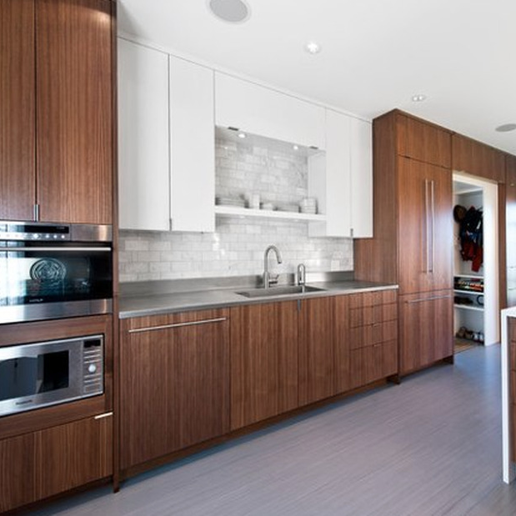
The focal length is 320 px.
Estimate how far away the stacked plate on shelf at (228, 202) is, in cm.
265.6
